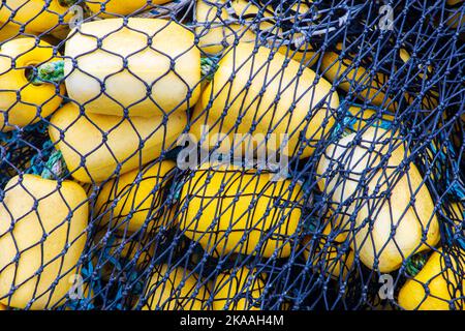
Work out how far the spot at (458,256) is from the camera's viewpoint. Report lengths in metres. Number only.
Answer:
1.245
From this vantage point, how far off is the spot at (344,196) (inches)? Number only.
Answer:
49.6
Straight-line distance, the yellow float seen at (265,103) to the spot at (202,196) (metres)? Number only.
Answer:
0.152
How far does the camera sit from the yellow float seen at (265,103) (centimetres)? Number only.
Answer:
126.2
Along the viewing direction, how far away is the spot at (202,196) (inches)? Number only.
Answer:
49.8
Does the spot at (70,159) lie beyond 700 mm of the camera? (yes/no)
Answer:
Yes.
